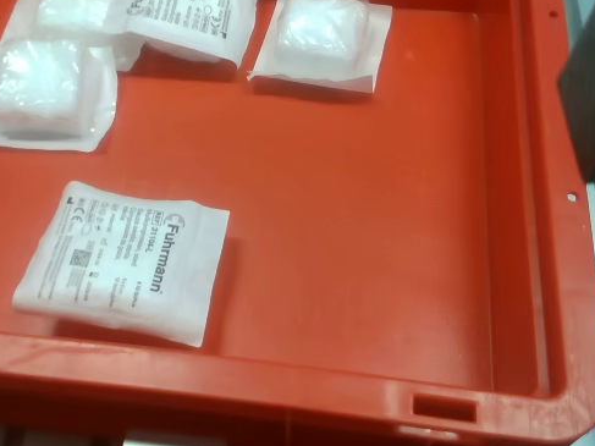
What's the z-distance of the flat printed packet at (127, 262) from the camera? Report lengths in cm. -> 34.4
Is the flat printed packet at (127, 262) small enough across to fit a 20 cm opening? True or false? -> true
